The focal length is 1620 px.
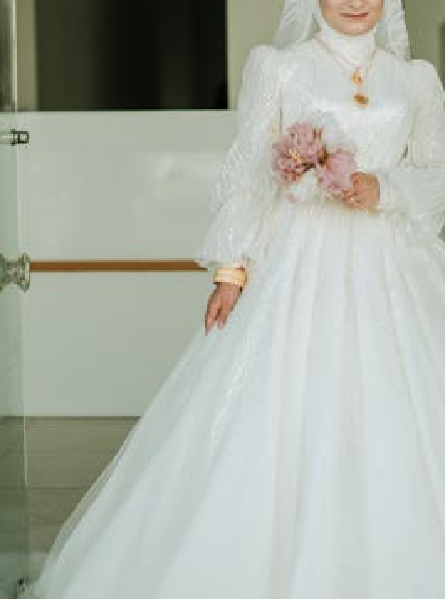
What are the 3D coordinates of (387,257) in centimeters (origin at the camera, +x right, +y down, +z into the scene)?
(35, -9, 349)

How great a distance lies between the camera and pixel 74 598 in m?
3.42

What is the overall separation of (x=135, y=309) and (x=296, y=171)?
140 inches

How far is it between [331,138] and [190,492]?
0.78m

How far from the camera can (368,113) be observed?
11.7 ft

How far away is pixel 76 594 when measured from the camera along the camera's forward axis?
135 inches

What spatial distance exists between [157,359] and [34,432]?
612 mm

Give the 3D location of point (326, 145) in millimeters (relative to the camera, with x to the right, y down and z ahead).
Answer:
(216, -320, 3359)

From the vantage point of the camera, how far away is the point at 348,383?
3.29m

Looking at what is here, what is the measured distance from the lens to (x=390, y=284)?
3441mm

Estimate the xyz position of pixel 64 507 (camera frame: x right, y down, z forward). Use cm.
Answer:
(-51, 67, 529)

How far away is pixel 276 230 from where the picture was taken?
11.6 ft

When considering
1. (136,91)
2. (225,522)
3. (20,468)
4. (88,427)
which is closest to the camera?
(225,522)

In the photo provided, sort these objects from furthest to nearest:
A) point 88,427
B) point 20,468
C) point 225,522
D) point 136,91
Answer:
point 136,91 → point 88,427 → point 20,468 → point 225,522

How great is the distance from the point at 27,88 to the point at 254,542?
5.68 metres

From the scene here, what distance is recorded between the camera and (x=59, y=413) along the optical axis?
690cm

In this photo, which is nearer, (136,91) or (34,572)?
(34,572)

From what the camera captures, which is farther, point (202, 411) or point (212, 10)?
point (212, 10)

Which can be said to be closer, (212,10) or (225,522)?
(225,522)

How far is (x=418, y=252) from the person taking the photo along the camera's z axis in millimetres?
3561

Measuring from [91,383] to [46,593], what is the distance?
3059 millimetres

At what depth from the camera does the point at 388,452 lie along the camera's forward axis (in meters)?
3.19

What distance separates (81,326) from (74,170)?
0.65 meters
